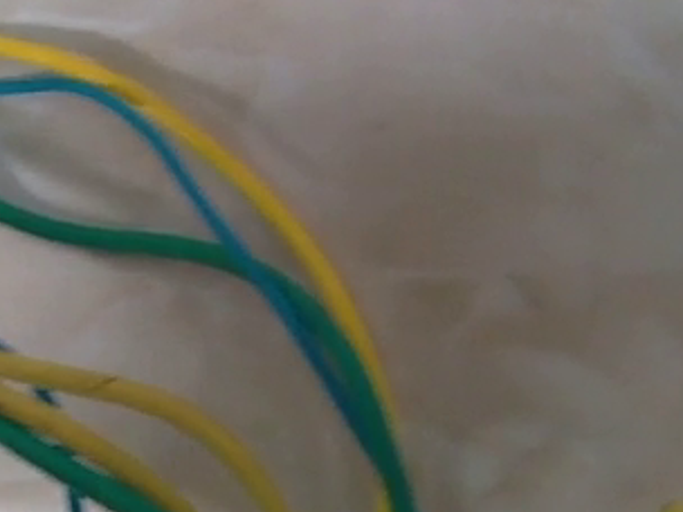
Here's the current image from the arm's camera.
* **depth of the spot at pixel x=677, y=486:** 4.3in
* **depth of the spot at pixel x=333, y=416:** 4.5in
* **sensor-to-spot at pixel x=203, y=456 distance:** 4.7in
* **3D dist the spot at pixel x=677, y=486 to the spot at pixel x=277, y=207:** 2.3in
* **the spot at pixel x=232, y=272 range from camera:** 4.6in
